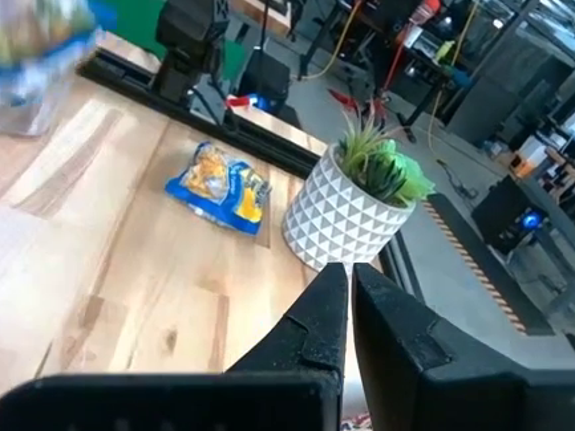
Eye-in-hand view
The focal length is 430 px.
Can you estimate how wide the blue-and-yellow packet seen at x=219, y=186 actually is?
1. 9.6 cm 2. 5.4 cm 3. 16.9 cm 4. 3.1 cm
1
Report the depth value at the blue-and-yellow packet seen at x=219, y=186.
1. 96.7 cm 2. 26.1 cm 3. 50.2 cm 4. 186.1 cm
3
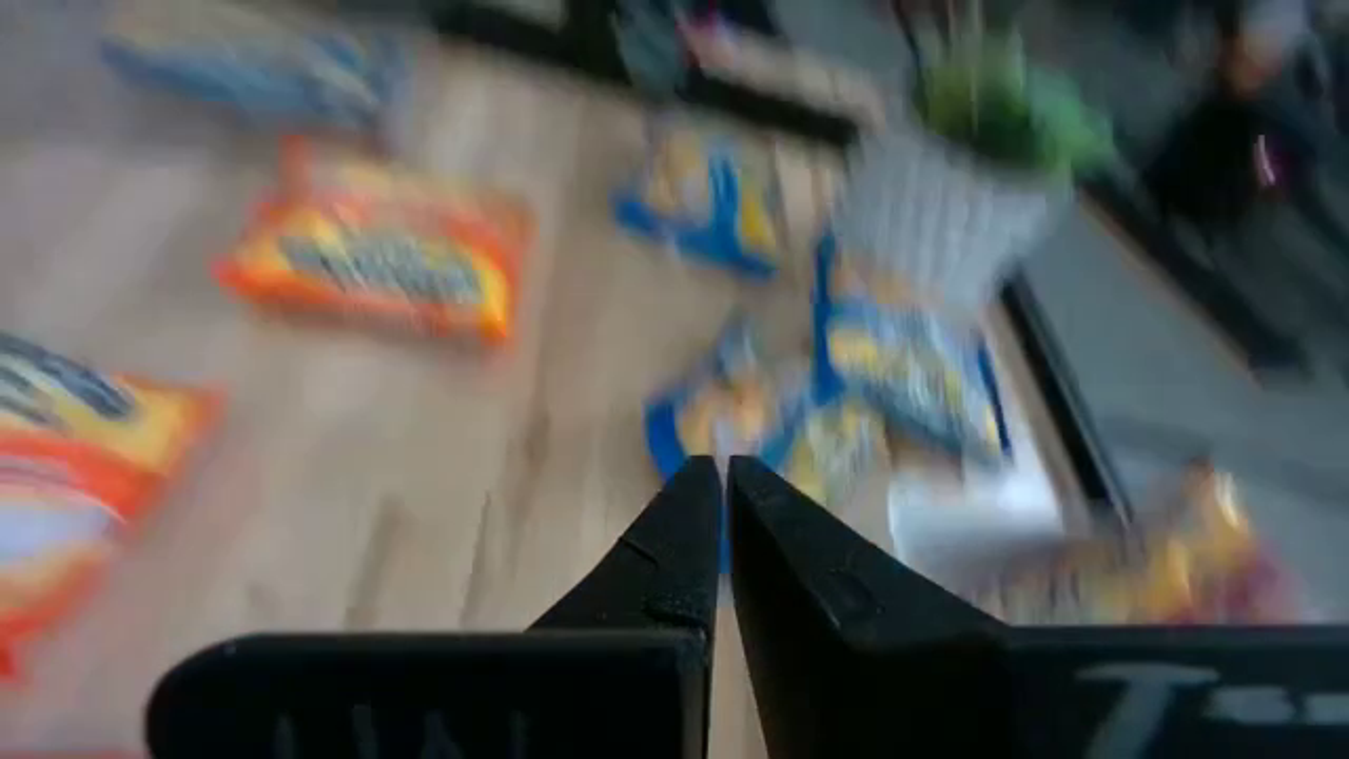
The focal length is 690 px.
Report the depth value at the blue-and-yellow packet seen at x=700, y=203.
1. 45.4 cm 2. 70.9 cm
1
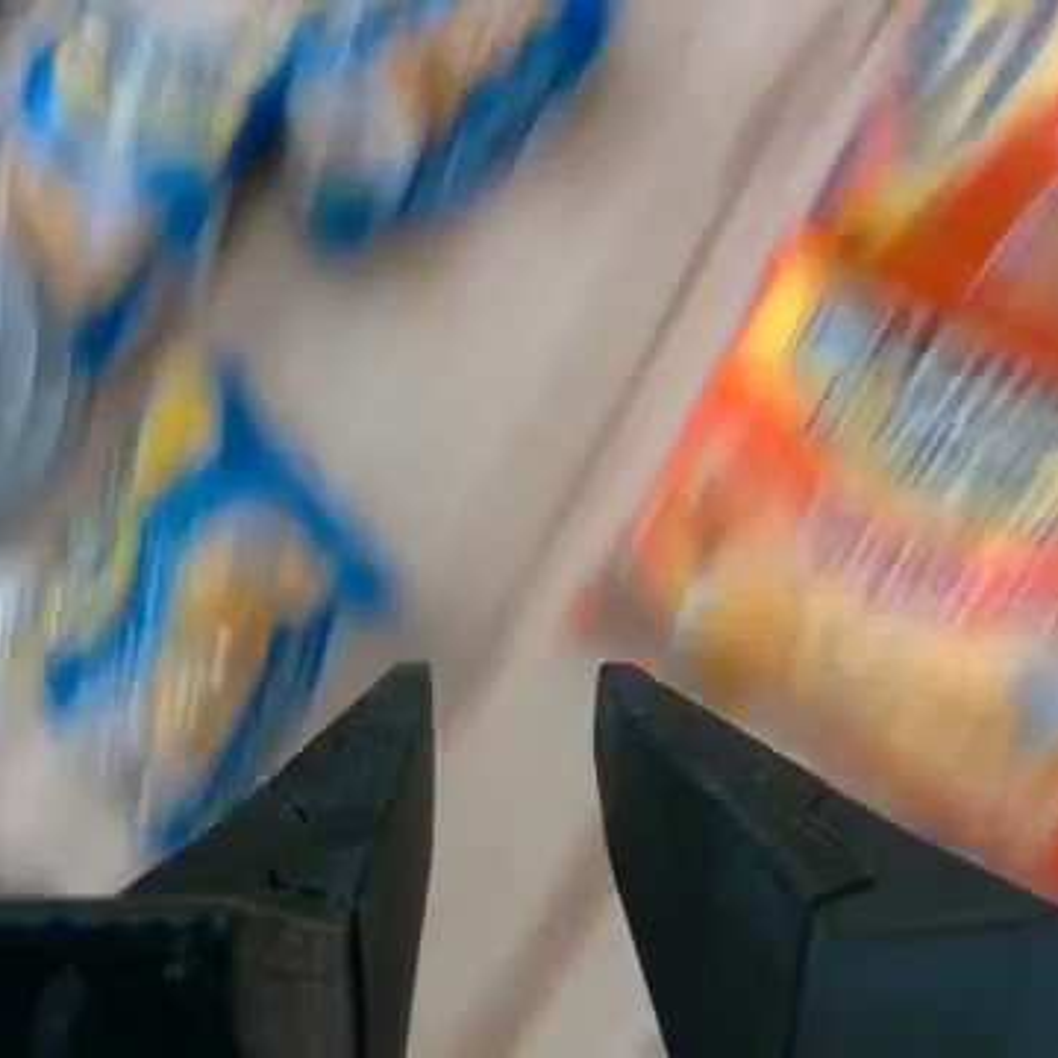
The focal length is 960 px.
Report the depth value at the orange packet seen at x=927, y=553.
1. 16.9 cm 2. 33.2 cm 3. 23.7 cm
3
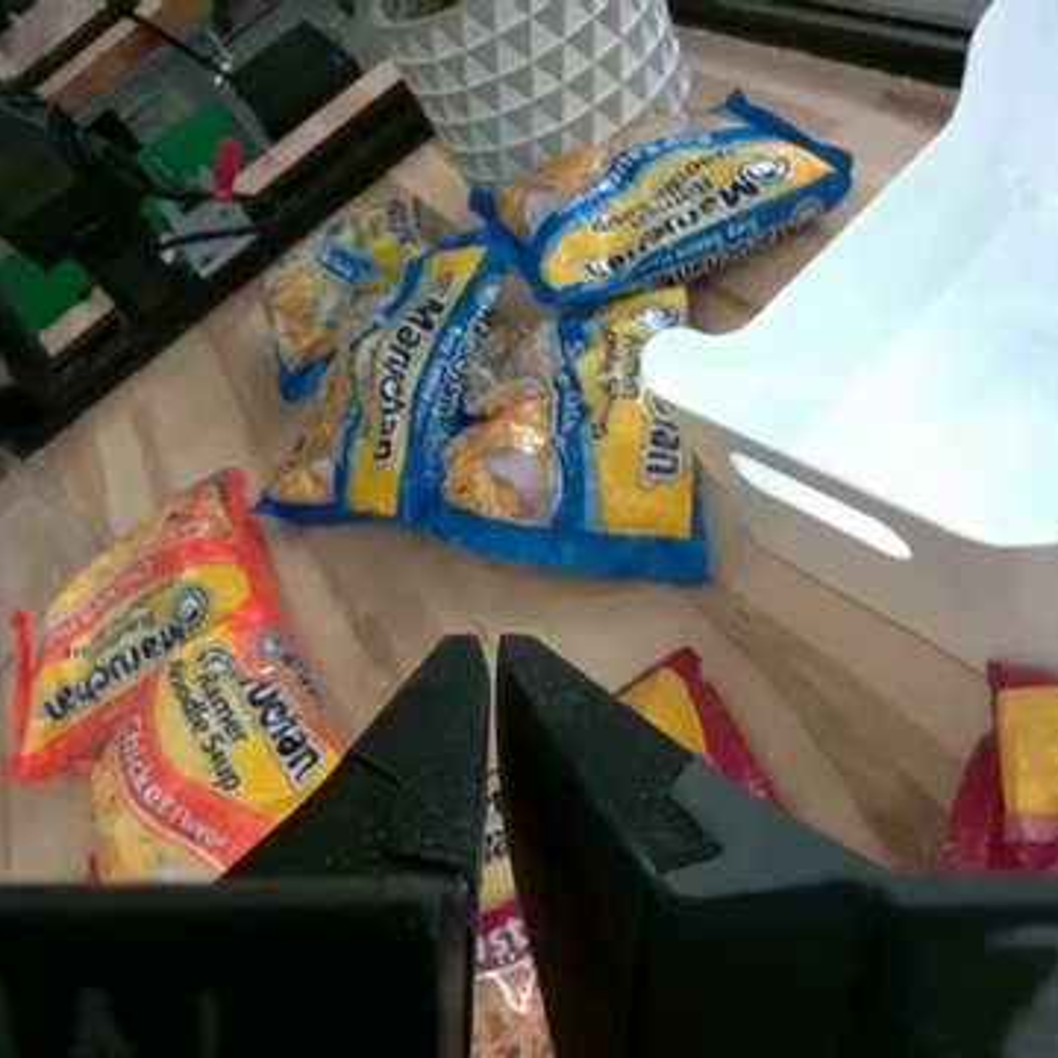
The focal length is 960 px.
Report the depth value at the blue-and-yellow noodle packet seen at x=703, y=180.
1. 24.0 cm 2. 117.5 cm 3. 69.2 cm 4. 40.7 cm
4
